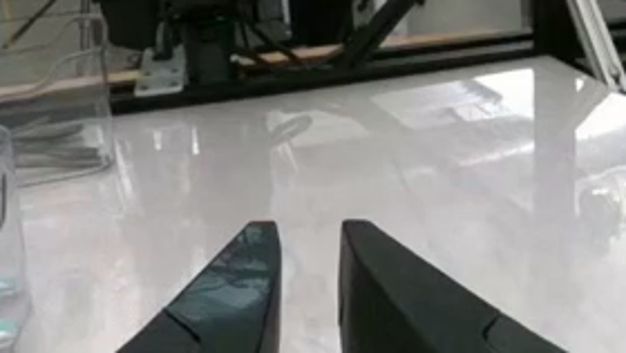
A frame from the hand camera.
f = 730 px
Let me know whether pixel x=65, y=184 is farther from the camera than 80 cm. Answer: No
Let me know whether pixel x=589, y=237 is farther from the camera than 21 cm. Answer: Yes
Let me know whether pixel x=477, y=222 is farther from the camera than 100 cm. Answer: No
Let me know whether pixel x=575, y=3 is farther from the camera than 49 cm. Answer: Yes
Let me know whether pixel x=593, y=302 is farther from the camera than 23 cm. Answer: Yes
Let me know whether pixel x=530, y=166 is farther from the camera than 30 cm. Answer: Yes
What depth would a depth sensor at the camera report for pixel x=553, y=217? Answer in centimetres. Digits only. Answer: 47.9
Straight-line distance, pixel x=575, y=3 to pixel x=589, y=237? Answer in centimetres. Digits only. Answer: 34.2
